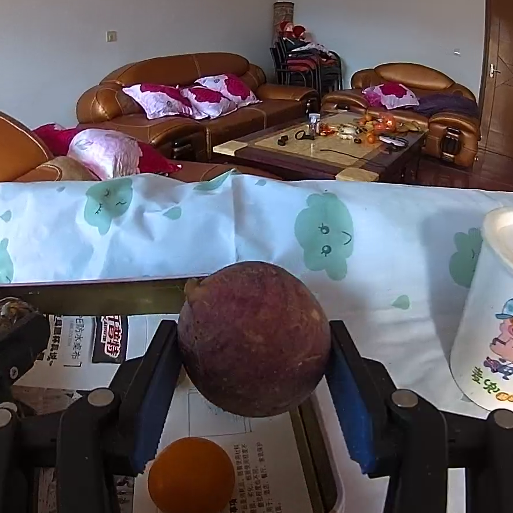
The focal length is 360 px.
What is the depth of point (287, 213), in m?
0.265
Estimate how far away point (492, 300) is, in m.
0.145
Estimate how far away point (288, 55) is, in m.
3.702
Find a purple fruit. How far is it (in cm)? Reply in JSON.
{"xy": [253, 330], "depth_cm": 9.1}
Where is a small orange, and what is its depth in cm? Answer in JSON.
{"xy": [192, 477], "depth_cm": 11.7}
